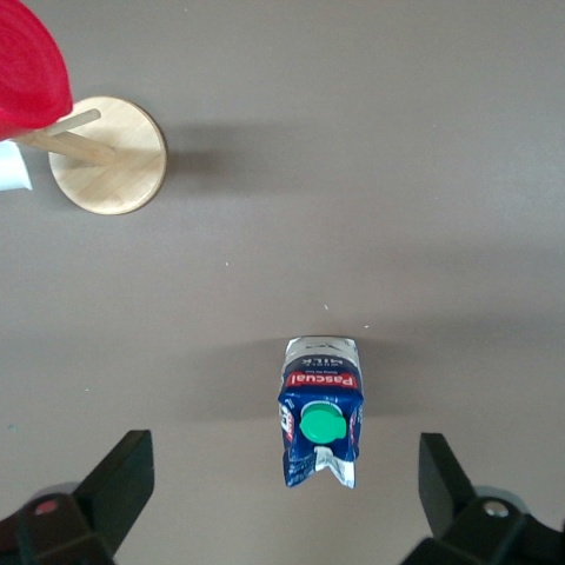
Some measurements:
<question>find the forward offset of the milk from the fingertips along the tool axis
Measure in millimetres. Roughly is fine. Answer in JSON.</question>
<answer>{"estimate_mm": 181}</answer>
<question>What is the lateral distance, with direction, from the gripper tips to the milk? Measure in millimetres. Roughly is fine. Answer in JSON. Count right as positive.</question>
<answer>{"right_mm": 15}</answer>
